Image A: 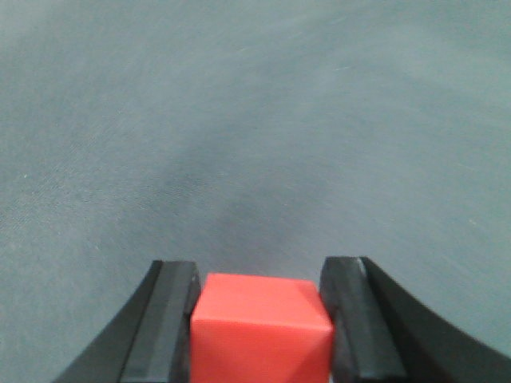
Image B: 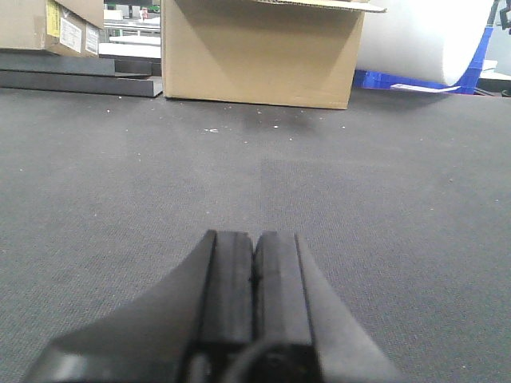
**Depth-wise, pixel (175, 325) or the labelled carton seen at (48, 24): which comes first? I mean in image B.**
pixel (175, 325)

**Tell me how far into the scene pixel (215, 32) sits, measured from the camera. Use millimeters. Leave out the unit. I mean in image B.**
859

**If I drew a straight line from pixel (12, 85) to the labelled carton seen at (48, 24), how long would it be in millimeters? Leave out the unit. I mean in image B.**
170

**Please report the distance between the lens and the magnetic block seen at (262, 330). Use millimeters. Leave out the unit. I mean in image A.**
94

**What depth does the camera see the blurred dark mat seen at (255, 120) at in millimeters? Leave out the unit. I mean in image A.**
377

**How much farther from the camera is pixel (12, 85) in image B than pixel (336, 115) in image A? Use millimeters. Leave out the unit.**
521

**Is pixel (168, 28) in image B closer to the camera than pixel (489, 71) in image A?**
nope

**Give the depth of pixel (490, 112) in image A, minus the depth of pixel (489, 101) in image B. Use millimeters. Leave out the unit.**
-757

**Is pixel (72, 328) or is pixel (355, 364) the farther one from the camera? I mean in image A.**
pixel (72, 328)

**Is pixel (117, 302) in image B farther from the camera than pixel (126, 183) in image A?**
nope

